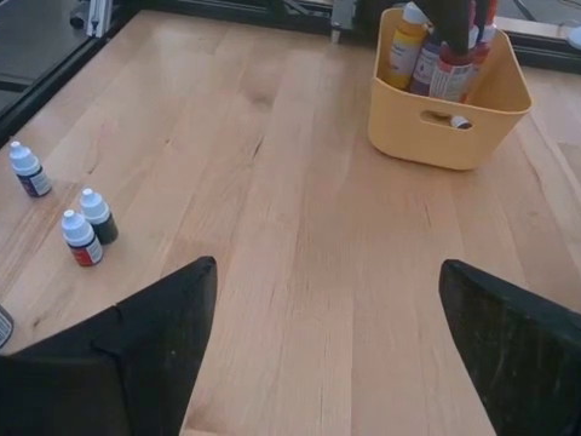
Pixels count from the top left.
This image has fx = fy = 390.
Could you figure out which of the surface at (559,288) and the surface at (318,406) is farther away? The surface at (559,288)
Estimate how far from the lens the surface at (552,172) is. Give it in centimeters. No need to be exact. About 40cm
Is it the case that the surface at (408,373) lies farther from the camera than the surface at (245,227)? No
Looking at this photo, what's the depth of the surface at (442,136) in centimeters? No need to be exact. About 35cm
Guess how far the surface at (189,149) is from the lens. Give it in centimeters. No need to be exact. About 38cm
